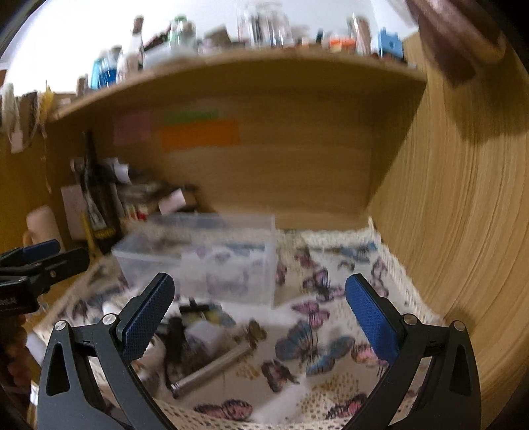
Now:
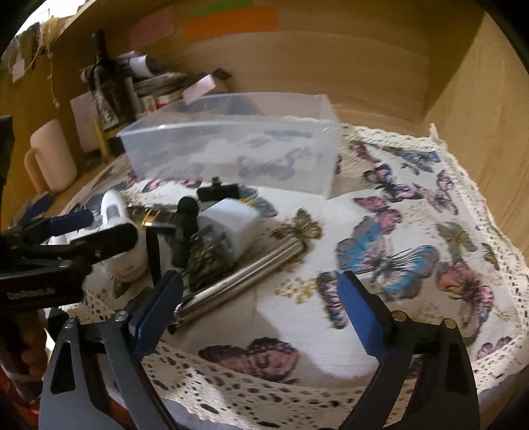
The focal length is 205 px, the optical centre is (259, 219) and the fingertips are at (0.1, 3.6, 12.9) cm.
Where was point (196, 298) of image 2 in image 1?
[188, 378]
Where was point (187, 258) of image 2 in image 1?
[179, 354]
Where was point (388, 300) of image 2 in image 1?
[308, 375]
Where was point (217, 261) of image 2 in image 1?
[199, 358]
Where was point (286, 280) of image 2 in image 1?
[243, 367]
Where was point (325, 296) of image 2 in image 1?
[267, 376]
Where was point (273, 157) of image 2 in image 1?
[233, 276]
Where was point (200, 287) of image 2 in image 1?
[190, 373]
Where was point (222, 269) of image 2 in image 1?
[203, 362]
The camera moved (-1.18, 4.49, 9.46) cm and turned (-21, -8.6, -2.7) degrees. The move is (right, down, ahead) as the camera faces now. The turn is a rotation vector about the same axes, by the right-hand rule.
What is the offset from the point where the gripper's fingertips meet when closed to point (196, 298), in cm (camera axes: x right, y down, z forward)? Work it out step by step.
Match in image 1: (188, 378)
Lens distortion: too large to triangulate
Estimated depth ≈ 11.8 cm
Right of the camera ≈ -4.0 cm
Down from the camera ≈ 5.0 cm
Offset = (right, down, depth) - fingertips = (-4.0, 5.0, 11.8) - (0.1, 3.6, 12.9) = (-4.1, 1.4, -1.1) cm
Between the fingers? maybe
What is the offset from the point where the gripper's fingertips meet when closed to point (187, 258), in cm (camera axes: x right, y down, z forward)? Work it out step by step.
Match in image 1: (179, 354)
Lens distortion: too large to triangulate
Estimated depth ≈ 13.6 cm
Right of the camera ≈ -5.1 cm
Down from the camera ≈ 2.7 cm
Offset = (right, down, depth) - fingertips = (-5.1, 2.7, 13.6) - (0.1, 3.6, 12.9) = (-5.2, -0.9, 0.7) cm
Between the fingers? no
